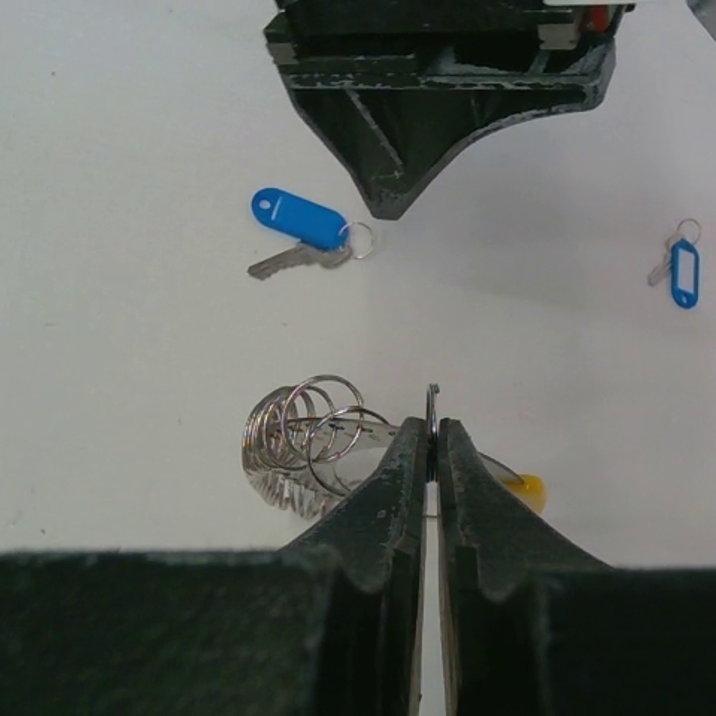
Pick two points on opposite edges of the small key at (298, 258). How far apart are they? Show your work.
Physical size ≈ 5.0 cm
Edge pixels: (250, 267), (350, 250)
Size in the image = √((350 - 250)² + (267 - 250)²) = 101 px
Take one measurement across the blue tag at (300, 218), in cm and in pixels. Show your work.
Physical size ≈ 4.7 cm
Edge pixels: (254, 198), (346, 238)
Size in the image = √((346 - 254)² + (238 - 198)²) = 100 px
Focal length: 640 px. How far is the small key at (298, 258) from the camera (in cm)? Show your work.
Distance = focal length · physical size / size in the image = 640 · 5.0 / 101 = 31.7 cm
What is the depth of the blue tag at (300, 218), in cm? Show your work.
Distance = focal length · physical size / size in the image = 640 · 4.7 / 100 = 30.1 cm
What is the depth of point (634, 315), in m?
0.396
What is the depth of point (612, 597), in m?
0.032
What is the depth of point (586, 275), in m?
0.389
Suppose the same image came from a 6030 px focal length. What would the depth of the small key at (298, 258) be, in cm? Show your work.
Distance = focal length · physical size / size in the image = 6030 · 5.0 / 101 = 298.5 cm
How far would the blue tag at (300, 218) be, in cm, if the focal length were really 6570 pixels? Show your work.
Distance = focal length · physical size / size in the image = 6570 · 4.7 / 100 = 308.8 cm
